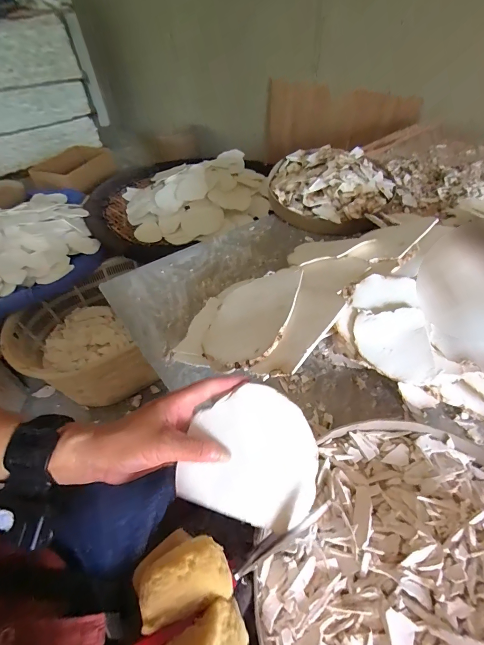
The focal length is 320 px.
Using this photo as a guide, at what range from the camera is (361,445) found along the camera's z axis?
37.8 centimetres

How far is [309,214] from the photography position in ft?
2.35

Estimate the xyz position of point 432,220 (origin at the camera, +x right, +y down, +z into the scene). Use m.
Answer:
(0.305, -0.163, 0.517)

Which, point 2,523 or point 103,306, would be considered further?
point 103,306

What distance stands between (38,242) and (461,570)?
128.5 cm

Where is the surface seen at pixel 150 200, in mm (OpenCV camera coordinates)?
(-361, -482, 1277)

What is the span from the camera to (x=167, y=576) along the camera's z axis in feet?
0.68

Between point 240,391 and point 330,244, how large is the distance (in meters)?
0.36

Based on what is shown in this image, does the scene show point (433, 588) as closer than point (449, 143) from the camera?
Yes

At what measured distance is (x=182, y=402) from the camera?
11.88 inches

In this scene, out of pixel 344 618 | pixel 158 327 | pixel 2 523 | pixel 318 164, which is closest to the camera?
pixel 2 523

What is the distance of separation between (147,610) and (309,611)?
6.12 inches

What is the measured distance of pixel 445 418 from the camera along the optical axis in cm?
42.5

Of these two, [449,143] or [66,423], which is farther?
[449,143]

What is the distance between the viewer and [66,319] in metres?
1.18

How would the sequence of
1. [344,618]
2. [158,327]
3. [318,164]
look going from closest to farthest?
[344,618] < [158,327] < [318,164]

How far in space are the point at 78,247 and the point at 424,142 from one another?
3.868 feet

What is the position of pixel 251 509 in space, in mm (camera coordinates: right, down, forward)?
(8, 157, 272)

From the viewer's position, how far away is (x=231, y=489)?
28.0 cm

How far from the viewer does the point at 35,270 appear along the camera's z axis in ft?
3.44

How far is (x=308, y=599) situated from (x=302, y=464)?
0.379ft

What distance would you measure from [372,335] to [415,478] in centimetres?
16.4

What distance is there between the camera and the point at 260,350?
405 mm
